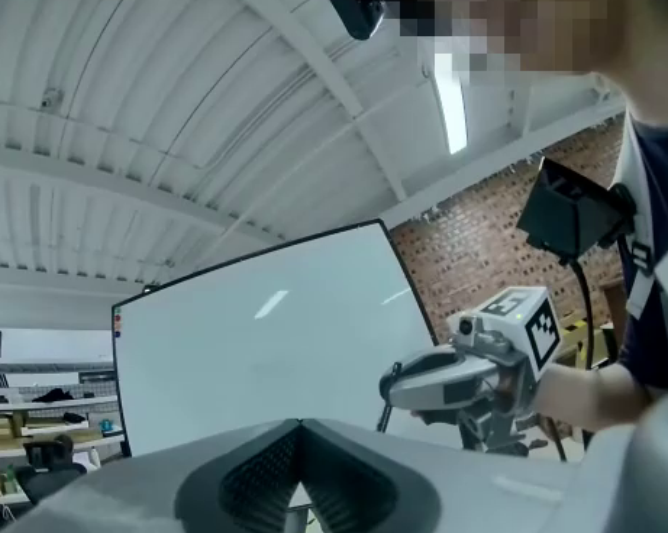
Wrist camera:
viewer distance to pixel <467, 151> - 7 ft
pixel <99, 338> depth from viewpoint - 8 ft
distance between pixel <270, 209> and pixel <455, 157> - 7 ft
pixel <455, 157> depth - 8 ft
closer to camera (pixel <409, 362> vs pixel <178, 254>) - pixel <409, 362>
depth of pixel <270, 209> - 7 ft
